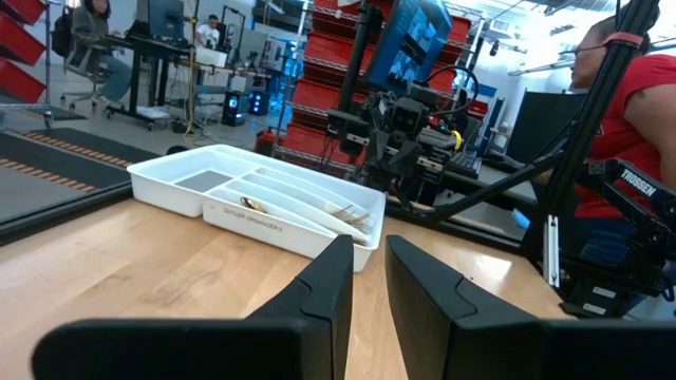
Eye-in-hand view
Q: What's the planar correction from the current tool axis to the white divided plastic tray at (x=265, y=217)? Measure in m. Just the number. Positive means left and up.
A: +0.116, -0.140
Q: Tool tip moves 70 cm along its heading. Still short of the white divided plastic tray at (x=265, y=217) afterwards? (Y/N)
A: N
